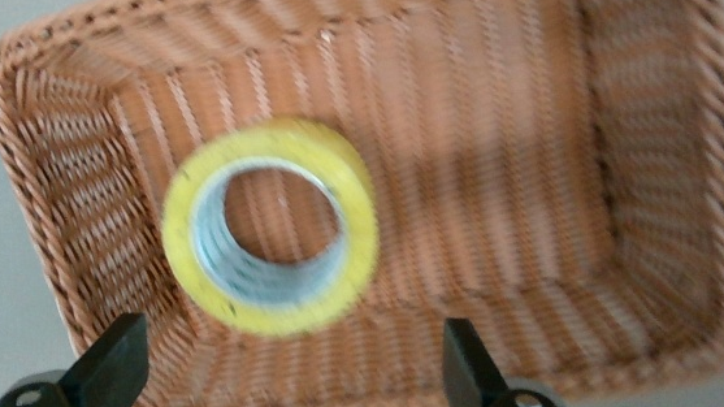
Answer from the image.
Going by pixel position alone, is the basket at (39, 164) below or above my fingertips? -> above
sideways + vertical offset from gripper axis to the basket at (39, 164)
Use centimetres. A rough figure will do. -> left: 14 cm and up: 5 cm
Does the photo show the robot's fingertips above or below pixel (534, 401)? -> above
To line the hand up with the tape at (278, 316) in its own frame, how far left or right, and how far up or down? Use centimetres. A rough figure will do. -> left: 2 cm and down: 3 cm
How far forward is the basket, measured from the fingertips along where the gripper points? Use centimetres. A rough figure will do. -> 11 cm
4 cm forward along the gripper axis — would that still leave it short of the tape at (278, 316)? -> yes
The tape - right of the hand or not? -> no
